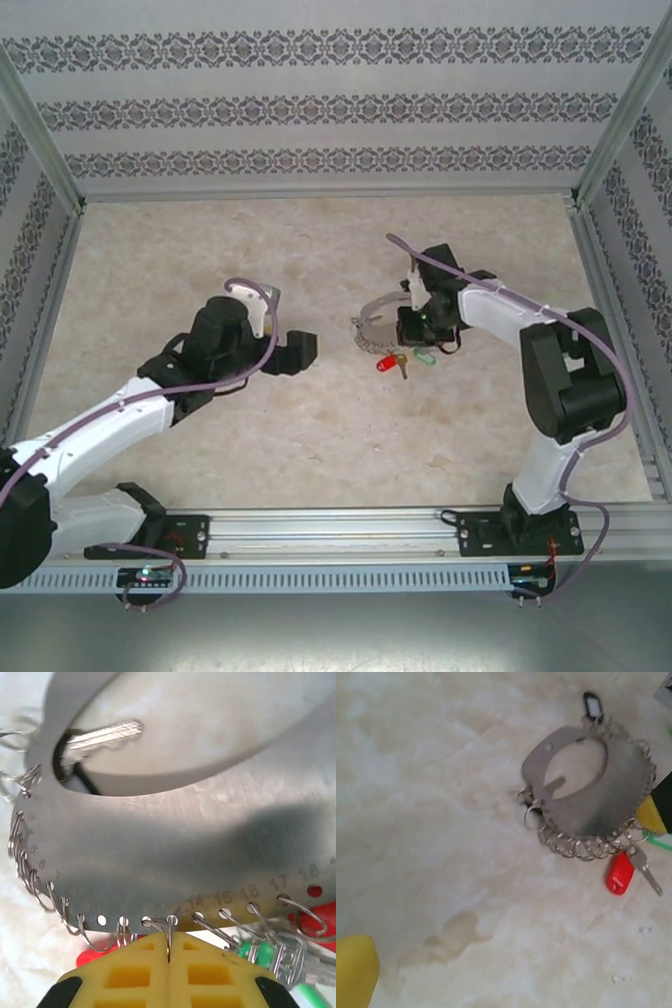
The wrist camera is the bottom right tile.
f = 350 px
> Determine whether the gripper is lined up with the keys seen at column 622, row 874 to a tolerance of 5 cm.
nope
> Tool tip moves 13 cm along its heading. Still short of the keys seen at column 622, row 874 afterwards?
yep
